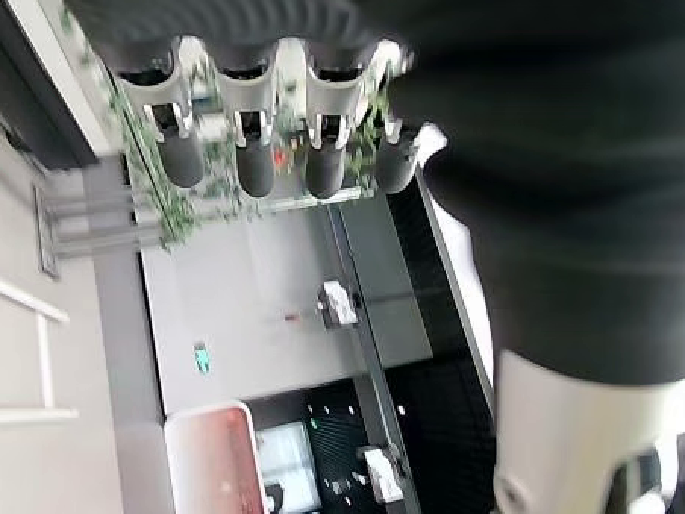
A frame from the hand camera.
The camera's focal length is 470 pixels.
Query: The point at (x=553, y=399) — depth? Give it in mm. No need to be exact. Reply in plain English.
Result: In camera coordinates, the point at (x=553, y=399) has a depth of 78 mm.
Query: The point at (x=638, y=429) — depth? Give it in mm. No need to be exact. Reply in plain English.
Result: In camera coordinates, the point at (x=638, y=429) has a depth of 74 mm.
Query: The point at (x=320, y=132) — depth? Give it in mm. No need to be exact. Reply in plain English.
Result: In camera coordinates, the point at (x=320, y=132) has a depth of 155 mm.
Query: The point at (x=147, y=3) — depth? Give it in mm. No need to be exact. Reply in plain English.
Result: In camera coordinates, the point at (x=147, y=3) has a depth of 77 mm.
